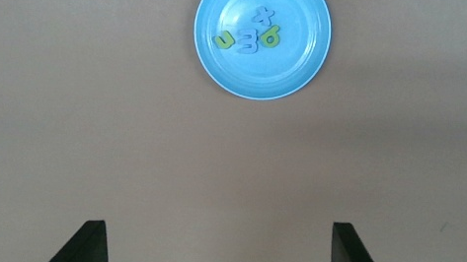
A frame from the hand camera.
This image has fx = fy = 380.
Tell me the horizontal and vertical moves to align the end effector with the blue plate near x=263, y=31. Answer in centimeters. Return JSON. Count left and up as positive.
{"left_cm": -4.0, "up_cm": 12.9}
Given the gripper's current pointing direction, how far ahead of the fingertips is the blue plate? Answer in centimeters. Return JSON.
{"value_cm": 42.5}
